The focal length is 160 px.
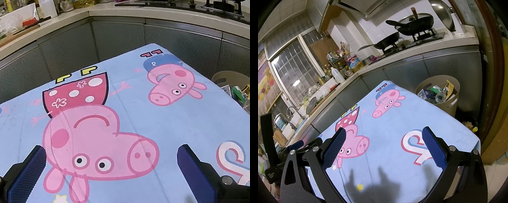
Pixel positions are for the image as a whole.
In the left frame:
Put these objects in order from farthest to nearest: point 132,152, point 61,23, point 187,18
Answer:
point 61,23 > point 187,18 > point 132,152

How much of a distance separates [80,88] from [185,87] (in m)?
0.286

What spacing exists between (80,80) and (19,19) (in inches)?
35.36

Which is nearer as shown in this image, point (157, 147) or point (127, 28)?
point (157, 147)

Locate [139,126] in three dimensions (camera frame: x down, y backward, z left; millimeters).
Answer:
(51, -326, -30)

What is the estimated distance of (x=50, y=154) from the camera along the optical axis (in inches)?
11.34

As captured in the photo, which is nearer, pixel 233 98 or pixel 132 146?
pixel 132 146

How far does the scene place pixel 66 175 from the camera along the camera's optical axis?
10.07 inches

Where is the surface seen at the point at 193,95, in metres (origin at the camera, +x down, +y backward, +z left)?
(-0.014, -0.374, -0.170)

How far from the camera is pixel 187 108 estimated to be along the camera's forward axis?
0.347 metres

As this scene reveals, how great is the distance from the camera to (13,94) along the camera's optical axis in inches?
26.06

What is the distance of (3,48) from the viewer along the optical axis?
0.560 metres

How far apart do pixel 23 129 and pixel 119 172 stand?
0.869 feet

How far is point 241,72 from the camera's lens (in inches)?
21.19

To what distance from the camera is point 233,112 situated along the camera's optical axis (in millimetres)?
319

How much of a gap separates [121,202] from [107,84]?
30.2cm

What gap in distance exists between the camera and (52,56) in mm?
783
